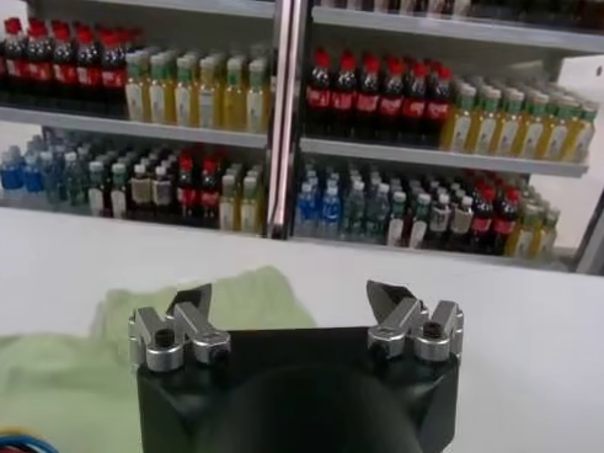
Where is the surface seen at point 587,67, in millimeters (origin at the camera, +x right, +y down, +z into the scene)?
(933, -520, 1334)

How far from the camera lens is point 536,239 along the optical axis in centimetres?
132.0

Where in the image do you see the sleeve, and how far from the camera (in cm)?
(235, 302), 37.1 cm

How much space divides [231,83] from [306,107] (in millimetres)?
237

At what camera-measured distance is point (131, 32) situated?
4.294ft

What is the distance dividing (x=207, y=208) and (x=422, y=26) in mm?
840

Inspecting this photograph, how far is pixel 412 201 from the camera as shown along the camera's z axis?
4.352ft

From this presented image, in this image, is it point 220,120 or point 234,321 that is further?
point 220,120

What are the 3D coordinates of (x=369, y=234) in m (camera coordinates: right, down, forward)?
(0.223, 0.027, 1.350)

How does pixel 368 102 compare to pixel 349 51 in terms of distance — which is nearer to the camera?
pixel 368 102

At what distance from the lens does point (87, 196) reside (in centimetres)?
135.8

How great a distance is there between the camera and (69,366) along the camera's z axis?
0.941 ft

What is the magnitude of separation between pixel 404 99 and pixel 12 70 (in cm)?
116.9

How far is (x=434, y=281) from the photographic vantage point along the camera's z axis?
17.26 inches

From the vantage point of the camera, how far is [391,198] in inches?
51.89

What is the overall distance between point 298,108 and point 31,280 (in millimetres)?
878

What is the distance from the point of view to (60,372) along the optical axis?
0.281 metres

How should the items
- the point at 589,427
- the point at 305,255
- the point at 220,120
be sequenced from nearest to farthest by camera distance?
the point at 589,427
the point at 305,255
the point at 220,120
